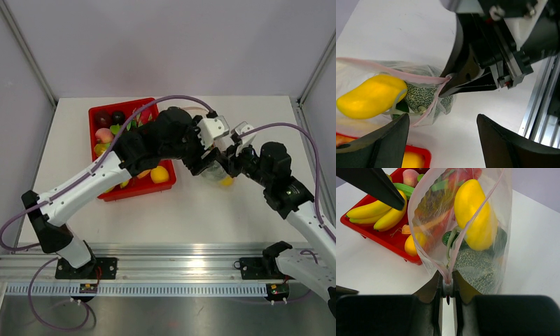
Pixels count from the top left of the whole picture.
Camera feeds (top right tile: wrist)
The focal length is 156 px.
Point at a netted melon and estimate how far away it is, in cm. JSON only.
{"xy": [423, 97], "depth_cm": 29.9}
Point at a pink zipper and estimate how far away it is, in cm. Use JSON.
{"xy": [421, 78], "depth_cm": 19.4}
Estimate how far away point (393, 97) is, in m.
0.269
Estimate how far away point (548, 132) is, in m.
0.422
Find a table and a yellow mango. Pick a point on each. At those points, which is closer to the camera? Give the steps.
Table: at (397, 32), depth ≈ 54.8 cm
Yellow mango: at (370, 95), depth ≈ 24.5 cm
Comparison: 24.5 < 54.8
Closer: yellow mango
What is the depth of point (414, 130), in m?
0.472
